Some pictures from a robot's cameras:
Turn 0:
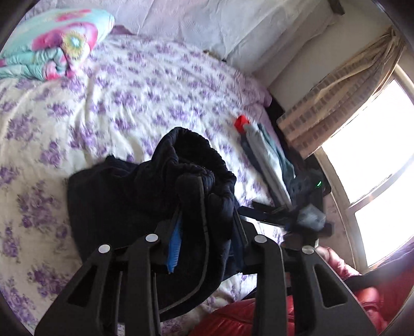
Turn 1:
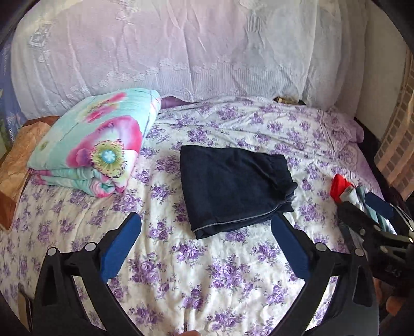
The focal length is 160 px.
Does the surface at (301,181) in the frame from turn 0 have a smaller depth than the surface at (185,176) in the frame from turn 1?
Yes.

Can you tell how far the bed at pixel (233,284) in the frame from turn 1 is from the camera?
~0.233 m.

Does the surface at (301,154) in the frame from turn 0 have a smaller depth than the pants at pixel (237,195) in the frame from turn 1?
No.

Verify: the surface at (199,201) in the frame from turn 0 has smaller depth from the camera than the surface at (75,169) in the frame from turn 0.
Yes.

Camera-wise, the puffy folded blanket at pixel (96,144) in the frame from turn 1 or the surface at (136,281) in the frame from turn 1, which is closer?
The surface at (136,281) in the frame from turn 1.

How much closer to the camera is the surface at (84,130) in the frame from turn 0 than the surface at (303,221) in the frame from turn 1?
0.108 m.

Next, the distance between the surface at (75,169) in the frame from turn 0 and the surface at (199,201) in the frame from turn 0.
~0.213 m.

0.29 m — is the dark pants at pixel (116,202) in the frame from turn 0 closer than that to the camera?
Yes.

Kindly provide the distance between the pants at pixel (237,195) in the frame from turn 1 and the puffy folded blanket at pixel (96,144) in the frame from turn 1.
~0.341 m.

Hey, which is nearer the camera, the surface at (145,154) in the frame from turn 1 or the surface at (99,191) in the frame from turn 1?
The surface at (99,191) in the frame from turn 1.

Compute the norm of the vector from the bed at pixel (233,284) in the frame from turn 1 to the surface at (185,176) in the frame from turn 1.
~0.255 m.

